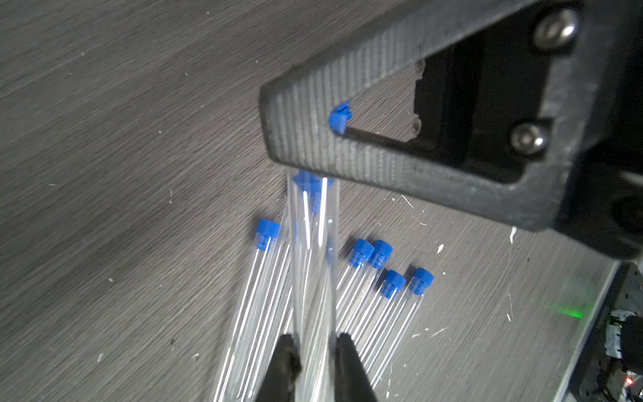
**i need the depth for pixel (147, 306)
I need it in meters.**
0.158 meters.

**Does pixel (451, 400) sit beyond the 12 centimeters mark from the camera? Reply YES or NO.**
YES

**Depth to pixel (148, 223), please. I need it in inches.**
Somewhere near 6.5 inches.

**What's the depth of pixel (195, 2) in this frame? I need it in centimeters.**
Around 19.1 centimeters.

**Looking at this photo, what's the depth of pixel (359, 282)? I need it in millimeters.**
It's about 221 millimeters away.

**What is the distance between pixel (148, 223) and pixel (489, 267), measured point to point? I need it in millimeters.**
It comes to 322 millimeters.

